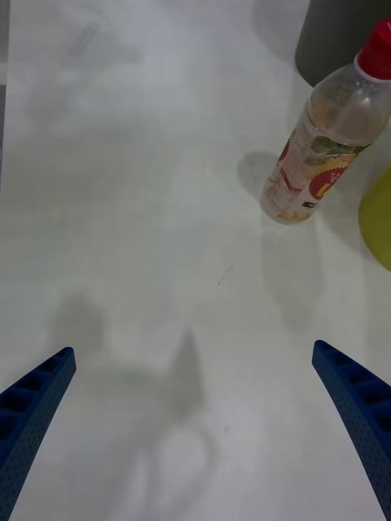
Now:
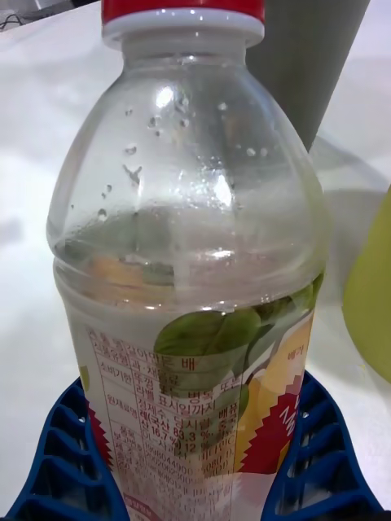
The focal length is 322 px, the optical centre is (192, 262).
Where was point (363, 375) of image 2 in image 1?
[355, 244]
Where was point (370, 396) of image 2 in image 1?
[354, 256]
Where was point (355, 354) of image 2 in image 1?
[355, 230]
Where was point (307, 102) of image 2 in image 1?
out of view
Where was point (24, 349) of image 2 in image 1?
[126, 137]
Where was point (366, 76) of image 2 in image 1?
out of view
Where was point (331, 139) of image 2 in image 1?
out of view
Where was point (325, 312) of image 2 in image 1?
[347, 199]
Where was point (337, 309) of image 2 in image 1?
[356, 201]
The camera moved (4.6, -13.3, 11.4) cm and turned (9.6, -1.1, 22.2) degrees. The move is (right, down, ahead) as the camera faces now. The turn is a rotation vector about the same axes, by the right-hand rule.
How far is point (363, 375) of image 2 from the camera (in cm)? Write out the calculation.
Same point in image 1: (355, 244)
Lens distortion: small
Without the rotation = (355, 244) rotated by (-9.6, 1.1, -22.2) degrees = (352, 235)
Disparity in y = 235 - 375 = -140 px
Pixels from centre = 235 - 262 = -27 px
Depth = (focal length · move down - pixels from centre · move ahead) / disparity = (322 · (-13.3) - (-27) · 11.4) / (-140) = (-4282.6 - (-307.8)) / (-140) = -3974.8 / (-140) = 28.4 cm
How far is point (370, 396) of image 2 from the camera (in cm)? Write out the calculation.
Same point in image 1: (354, 256)
Lens distortion: small
Without the rotation = (354, 256) rotated by (-9.6, 1.1, -22.2) degrees = (357, 246)
Disparity in y = 246 - 396 = -150 px
Pixels from centre = 246 - 262 = -16 px
Depth = (focal length · move down - pixels from centre · move ahead) / disparity = (322 · (-13.3) - (-16) · 11.4) / (-150) = (-4282.6 - (-182.4)) / (-150) = -4100.2 / (-150) = 27.3 cm
